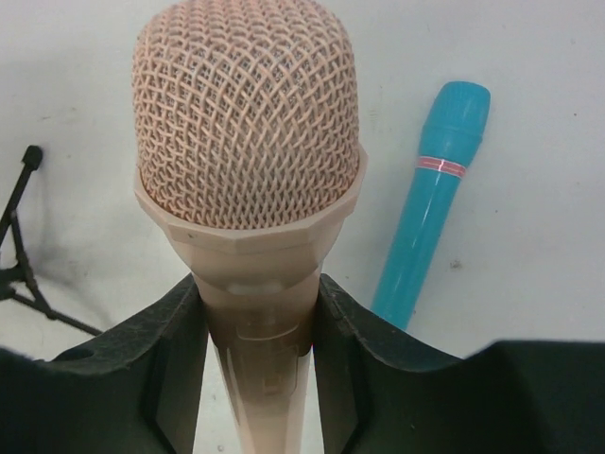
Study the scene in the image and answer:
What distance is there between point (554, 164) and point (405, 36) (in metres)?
0.163

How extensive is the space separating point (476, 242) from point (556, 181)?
0.267 ft

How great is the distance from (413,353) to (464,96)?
0.285 metres

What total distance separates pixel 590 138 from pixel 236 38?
379 millimetres

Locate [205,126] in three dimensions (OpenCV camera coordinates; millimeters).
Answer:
(-17, -18, 72)

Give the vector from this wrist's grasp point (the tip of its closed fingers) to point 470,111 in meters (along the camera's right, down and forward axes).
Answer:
(0.139, -0.104, 0.165)

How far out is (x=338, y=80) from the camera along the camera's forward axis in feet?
0.254

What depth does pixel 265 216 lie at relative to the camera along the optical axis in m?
0.081

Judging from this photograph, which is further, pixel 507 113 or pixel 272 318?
pixel 507 113

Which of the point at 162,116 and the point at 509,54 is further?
the point at 509,54

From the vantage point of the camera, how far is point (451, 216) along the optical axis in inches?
14.06

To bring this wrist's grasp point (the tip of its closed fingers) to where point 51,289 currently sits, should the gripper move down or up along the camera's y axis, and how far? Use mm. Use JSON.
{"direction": "down", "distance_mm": 41}

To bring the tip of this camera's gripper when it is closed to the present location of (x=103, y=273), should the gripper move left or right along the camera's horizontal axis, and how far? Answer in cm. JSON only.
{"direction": "left", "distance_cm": 16.7}

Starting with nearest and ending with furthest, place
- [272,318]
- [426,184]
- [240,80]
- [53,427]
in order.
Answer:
[53,427], [240,80], [272,318], [426,184]

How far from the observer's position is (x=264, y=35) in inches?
2.78

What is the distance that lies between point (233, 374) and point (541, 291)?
1.035 feet

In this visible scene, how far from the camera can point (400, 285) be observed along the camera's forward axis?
330mm

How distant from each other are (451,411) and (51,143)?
41.2 centimetres

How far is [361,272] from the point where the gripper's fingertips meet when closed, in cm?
22.1

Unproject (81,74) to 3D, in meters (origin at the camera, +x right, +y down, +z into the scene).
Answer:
(-0.202, -0.140, 0.357)

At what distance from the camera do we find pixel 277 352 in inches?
4.80

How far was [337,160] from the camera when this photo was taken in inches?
3.25

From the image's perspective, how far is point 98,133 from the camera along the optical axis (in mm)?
358

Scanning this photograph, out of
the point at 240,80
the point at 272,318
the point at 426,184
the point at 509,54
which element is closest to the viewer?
the point at 240,80

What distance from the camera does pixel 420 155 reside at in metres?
0.331

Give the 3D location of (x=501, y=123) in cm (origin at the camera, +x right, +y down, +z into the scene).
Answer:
(16.5, -8.6, 35.5)
